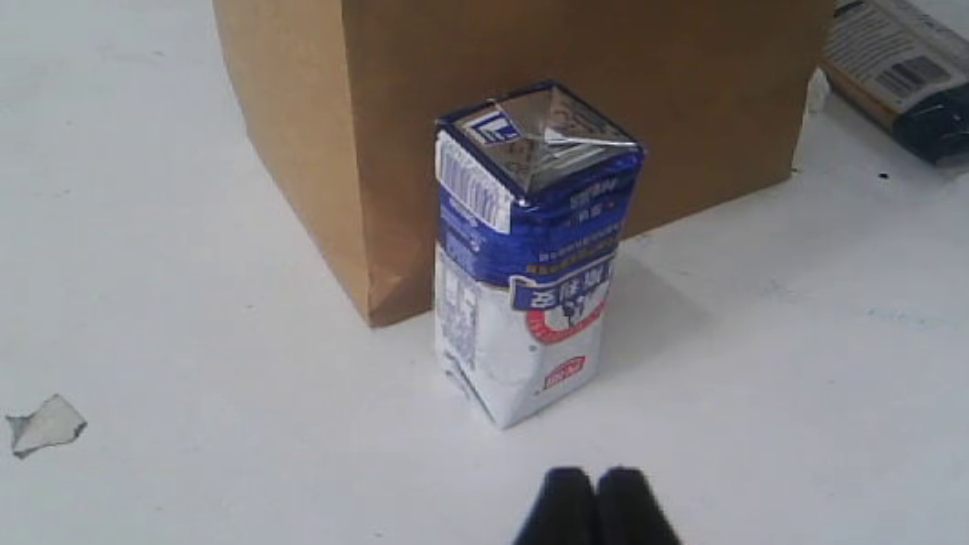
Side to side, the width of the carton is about 54 mm.
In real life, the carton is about 108 mm long.
